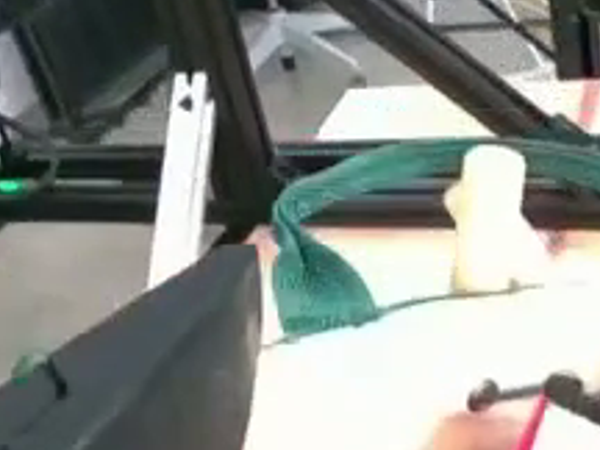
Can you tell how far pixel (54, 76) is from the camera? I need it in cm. 267.4 cm
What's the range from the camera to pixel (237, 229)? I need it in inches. 22.4 in
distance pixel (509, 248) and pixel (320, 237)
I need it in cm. 30.8 cm
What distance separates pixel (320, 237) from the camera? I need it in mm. 544 mm
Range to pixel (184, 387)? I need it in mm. 82 mm
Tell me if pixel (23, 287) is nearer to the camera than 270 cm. yes
